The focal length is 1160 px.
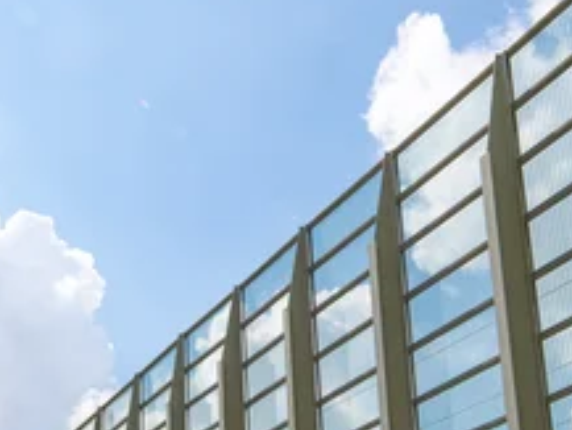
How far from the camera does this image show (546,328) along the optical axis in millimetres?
20501

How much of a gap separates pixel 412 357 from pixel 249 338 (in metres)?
9.60

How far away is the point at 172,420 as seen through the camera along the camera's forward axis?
36937mm

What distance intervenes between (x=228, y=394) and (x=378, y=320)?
30.3 ft

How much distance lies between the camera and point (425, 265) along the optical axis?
24.7m

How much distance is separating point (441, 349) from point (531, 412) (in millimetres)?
3740

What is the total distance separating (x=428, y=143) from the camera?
83.3ft

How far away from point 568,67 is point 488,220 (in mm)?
3136

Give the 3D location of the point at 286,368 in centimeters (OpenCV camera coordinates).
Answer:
(1, 397, 2998)

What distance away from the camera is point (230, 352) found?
33.6 metres

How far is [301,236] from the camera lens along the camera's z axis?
30.5 meters

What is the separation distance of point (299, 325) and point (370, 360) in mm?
3490

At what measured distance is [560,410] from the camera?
785 inches

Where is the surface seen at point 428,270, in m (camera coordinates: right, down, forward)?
(3.04, 1.18, 24.54)

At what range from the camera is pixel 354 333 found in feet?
88.8

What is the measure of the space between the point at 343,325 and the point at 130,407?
16645 millimetres

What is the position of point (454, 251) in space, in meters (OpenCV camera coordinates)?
(3.47, 0.76, 23.62)

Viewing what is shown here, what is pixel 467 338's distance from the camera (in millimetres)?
22733
